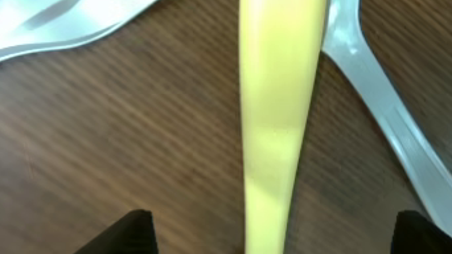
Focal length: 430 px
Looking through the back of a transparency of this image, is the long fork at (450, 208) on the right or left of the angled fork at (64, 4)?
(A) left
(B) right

(A)

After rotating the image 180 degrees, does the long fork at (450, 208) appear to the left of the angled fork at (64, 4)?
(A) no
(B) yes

(B)

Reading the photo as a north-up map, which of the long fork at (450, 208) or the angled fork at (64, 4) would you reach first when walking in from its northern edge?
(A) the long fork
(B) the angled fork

(B)

